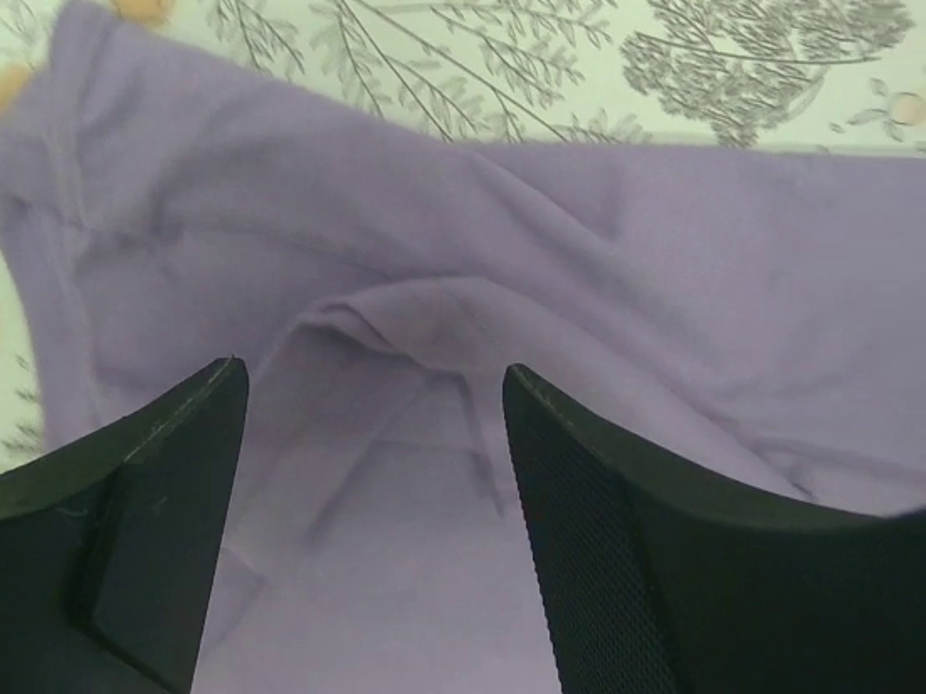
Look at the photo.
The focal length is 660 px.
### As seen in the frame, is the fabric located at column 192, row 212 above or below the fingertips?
Above

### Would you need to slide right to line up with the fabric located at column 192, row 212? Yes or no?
No

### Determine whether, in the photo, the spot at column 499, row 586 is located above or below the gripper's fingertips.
Below

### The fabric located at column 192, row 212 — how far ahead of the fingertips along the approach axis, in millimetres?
71

